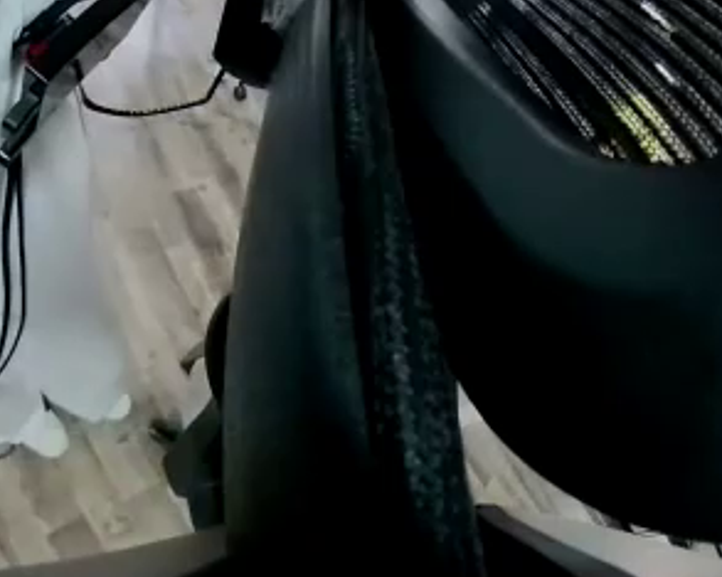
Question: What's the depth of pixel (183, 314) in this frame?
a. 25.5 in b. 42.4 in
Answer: b

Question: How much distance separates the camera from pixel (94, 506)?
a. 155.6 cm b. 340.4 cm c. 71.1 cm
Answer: c

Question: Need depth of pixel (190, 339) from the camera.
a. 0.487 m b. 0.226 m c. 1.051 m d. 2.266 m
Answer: c

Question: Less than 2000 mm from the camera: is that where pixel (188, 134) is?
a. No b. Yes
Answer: b

